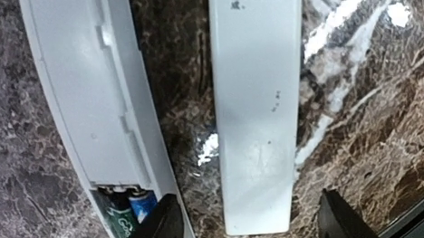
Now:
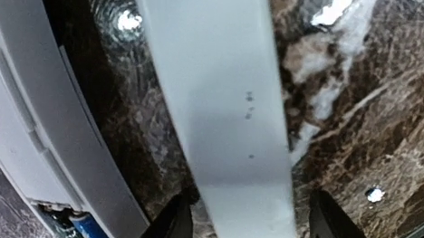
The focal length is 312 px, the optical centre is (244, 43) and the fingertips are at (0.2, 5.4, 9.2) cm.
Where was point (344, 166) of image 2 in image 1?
[349, 151]
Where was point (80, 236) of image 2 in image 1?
[133, 217]
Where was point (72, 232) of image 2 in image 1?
[126, 213]
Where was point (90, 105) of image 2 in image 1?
[154, 102]
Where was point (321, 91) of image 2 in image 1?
[335, 90]
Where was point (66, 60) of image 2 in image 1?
[142, 62]
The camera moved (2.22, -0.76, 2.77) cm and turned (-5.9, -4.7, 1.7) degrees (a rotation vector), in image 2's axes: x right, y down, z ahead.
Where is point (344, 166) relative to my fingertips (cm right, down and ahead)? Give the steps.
Match in image 1: (349, 151)
Lens distortion: significant, but it mostly cancels in the depth
Without the rotation = (349, 151) rotated by (5.9, 4.7, -1.7) degrees = (378, 115)
Disparity in y = 115 - 166 = -51 px
Pixels from centre = 115 - 43 = 72 px
Depth = (focal length * move down - pixels from centre * move ahead) / disparity = (312 * (-0.76) - 72 * 2.77) / (-51) = (-237.12 - 199.44) / (-51) = -436.56 / (-51) = 8.6 cm
Right of the camera ≈ 3.0 cm
Down from the camera ≈ 3.7 cm
Offset = (right, down, depth) - fingertips = (3.0, 3.7, 8.6) - (0.2, 5.4, 9.2) = (2.8, -1.7, -0.6) cm
Is that point where the fingertips would close? maybe
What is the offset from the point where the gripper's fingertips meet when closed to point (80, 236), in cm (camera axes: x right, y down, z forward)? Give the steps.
Match in image 1: (133, 217)
Lens distortion: too large to triangulate
Depth by eye ≈ 7.6 cm
Right of the camera ≈ -5.2 cm
Down from the camera ≈ 6.1 cm
Offset = (right, down, depth) - fingertips = (-5.2, 6.1, 7.6) - (0.2, 5.4, 9.2) = (-5.4, 0.7, -1.6) cm
Is that point where the fingertips would close? no
